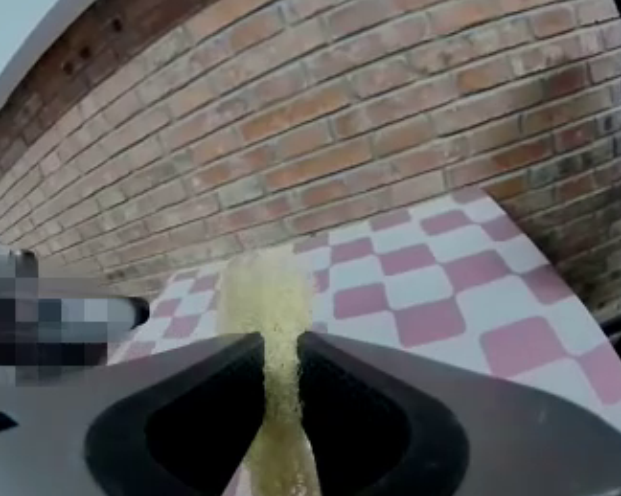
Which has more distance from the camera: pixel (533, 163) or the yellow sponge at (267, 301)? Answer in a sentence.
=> Pixel (533, 163) is deeper.
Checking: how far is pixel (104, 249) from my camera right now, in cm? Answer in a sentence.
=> It's 80.0 cm away.
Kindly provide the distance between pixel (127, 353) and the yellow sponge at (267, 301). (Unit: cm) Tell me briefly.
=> roughly 60.7 cm
